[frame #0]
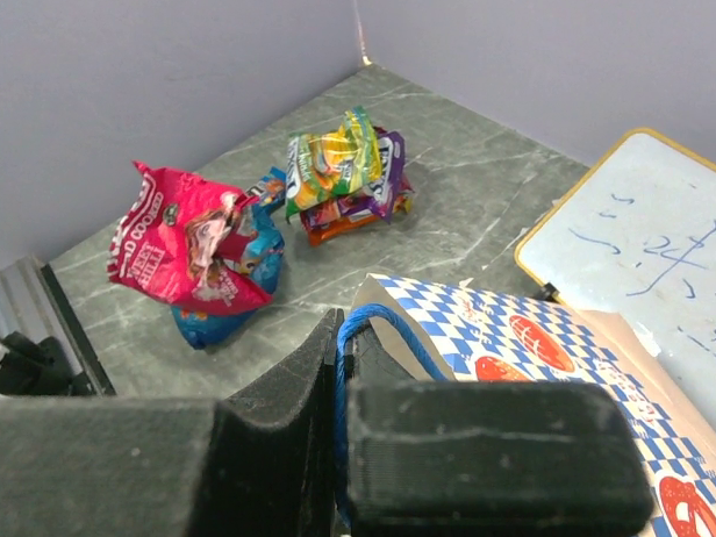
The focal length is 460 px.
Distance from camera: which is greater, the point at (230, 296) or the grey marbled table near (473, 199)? The grey marbled table near (473, 199).
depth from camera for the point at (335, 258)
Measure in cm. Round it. 65 cm.
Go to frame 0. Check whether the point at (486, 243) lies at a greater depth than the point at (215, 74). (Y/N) N.
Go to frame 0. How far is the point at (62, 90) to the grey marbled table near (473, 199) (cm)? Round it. 61 cm.
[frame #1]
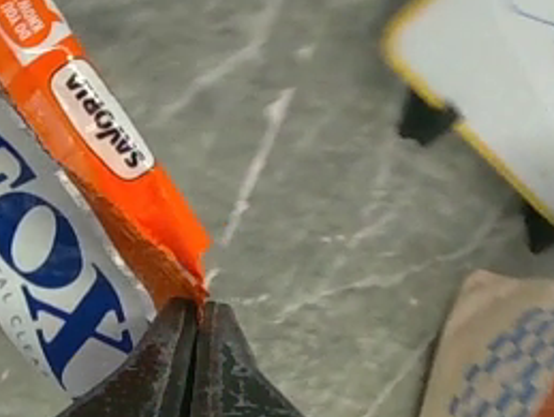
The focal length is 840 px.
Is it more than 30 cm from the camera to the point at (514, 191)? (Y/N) Y.
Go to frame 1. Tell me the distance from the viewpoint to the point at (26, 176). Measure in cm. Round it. 16 cm.
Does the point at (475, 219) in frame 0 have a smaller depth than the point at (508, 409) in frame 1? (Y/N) N.
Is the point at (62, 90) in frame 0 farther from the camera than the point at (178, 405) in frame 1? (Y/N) Y.
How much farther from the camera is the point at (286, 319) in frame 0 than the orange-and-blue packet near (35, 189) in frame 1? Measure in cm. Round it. 44 cm.
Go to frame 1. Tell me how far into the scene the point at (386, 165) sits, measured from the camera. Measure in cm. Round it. 54 cm.
